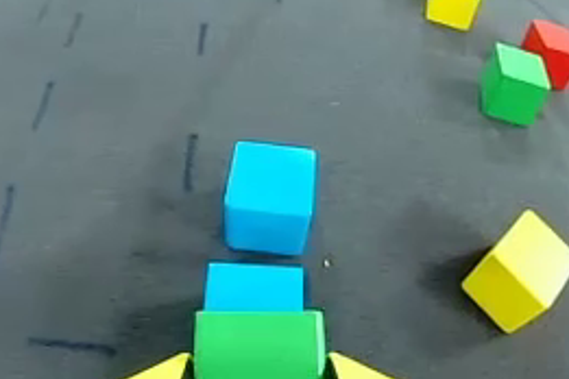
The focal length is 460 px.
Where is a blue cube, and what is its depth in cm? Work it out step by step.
Pixel: (269, 203)
Endpoints: (264, 250), (275, 144)
Size in the image = √((275 - 264)² + (250 - 144)²) = 107 px
Actual size ≈ 4.0 cm
Depth = focal length × actual size / size in the image = 460 × 4.0 / 107 = 17.2 cm
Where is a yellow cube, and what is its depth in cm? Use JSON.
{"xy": [515, 284], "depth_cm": 14.4}
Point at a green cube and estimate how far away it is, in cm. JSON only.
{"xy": [260, 362], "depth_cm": 9.8}
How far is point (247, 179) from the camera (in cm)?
16.4
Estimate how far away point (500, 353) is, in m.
0.155
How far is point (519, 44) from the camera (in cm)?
27.2
